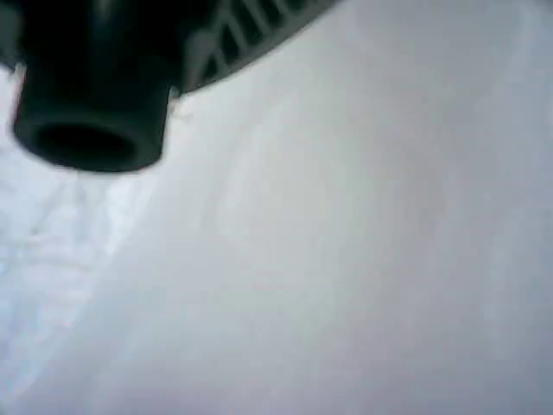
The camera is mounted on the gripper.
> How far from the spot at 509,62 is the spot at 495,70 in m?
0.007 meters
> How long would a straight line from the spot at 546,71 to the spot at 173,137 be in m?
0.185 meters
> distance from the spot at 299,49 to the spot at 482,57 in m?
0.086 meters
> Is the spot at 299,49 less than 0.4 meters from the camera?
yes
